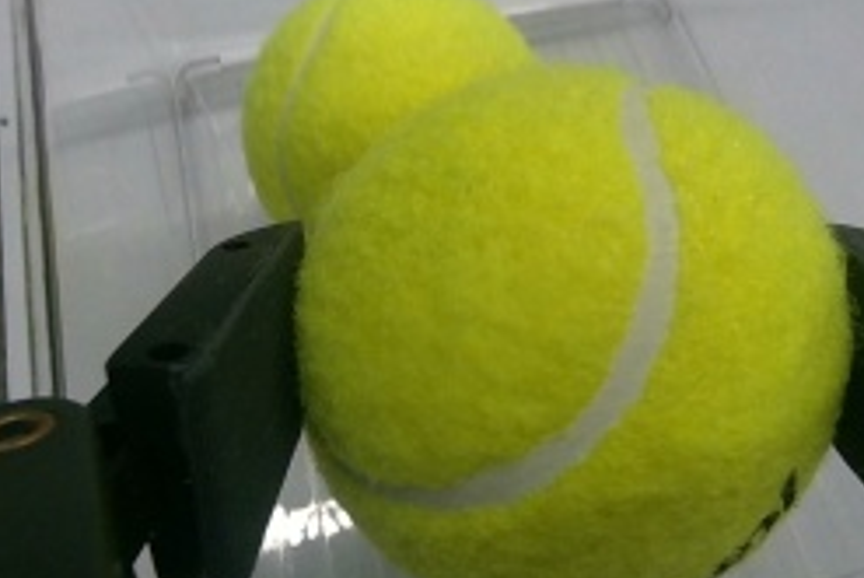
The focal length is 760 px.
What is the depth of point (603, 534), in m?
0.08
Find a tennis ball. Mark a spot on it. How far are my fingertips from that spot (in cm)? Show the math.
Where the fingertips would meet: at (544, 310), depth: about 10.8 cm
Tennis ball: at (575, 310), depth: about 7.7 cm
Ahead = object depth - fingertip depth = 7.7 - 10.8 = -3.1 cm
Right of the fingertips: about 0.2 cm
Down from the fingertips: about 0.1 cm
Total distance = sqrt(ahead^2 + right^2 + down^2) = sqrt((-3.1)^2 + 0.2^2 + 0.1^2) = 3.1 cm
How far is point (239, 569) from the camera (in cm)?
8.2
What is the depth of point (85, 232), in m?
0.19
